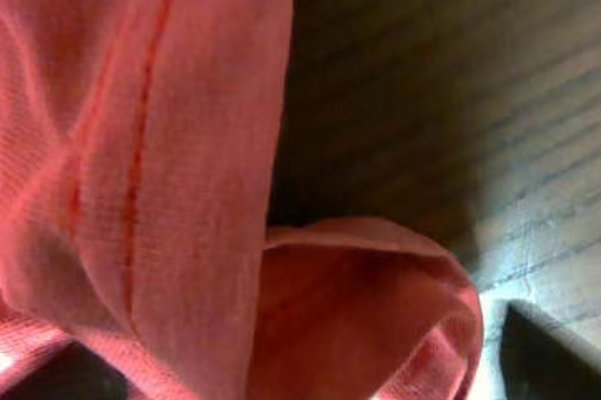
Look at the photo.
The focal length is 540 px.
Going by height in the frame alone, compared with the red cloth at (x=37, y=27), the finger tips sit lower.
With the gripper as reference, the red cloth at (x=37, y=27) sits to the left.
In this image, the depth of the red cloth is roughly 6.8 centimeters.
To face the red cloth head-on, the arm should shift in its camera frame up.
